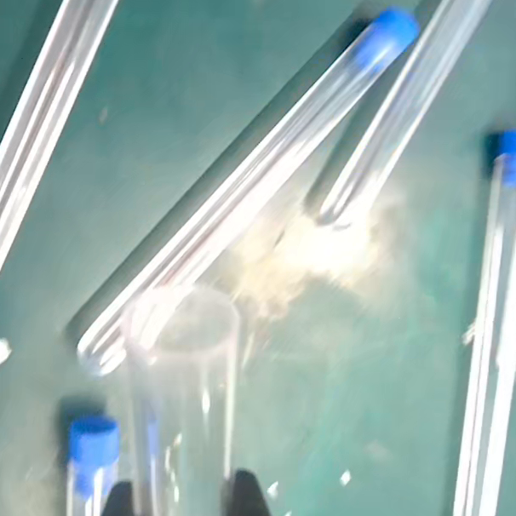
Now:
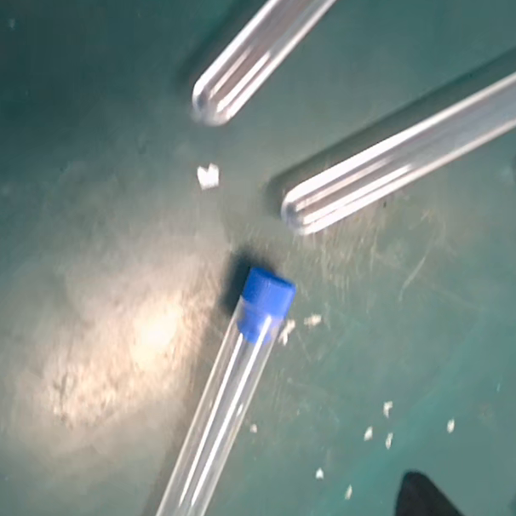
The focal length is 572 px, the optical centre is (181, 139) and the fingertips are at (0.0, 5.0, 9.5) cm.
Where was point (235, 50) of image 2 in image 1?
out of view
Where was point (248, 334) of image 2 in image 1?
[85, 492]
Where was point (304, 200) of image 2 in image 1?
[104, 334]
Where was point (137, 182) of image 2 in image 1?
out of view
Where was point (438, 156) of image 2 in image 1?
[226, 235]
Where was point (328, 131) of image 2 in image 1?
[104, 259]
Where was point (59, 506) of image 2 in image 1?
out of view
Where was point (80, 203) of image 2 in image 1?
out of view
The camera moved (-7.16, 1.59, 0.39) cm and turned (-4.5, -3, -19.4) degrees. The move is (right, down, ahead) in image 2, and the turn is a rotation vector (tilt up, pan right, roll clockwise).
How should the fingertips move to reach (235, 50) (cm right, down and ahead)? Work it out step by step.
Same point in image 1: out of view, so can't triangulate
Estimated depth: about 17.4 cm
Right of the camera: about 1.6 cm
Down from the camera: about -2.5 cm
Offset = (right, down, depth) - fingertips = (1.6, -2.5, 17.4) - (0.0, 5.0, 9.5) = (1.6, -7.5, 7.9) cm
Is that point where the fingertips would close? no
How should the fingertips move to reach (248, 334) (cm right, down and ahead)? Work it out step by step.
Same point in image 1: (85, 492)
Lens distortion: small
Corrected for the turn = (85, 492) rotated by (4.5, 3, 19.4) degrees = (20, 386)
Shift in x = 20 - 248 = -228 px
Pixels from centre = 20 - 181 = -161 px
Depth = (focal length * move right - pixels from centre * move ahead) / shift = (572 * (-7.16) - (-161) * 0.39) / (-228) = (-4095.52 - (-62.79)) / (-228) = -4032.73 / (-228) = 17.7 cm
Right of the camera: about 2.1 cm
Down from the camera: about 5.6 cm
Offset = (right, down, depth) - fingertips = (2.1, 5.6, 17.7) - (0.0, 5.0, 9.5) = (2.1, 0.6, 8.2) cm
Is that point where the fingertips would close? no
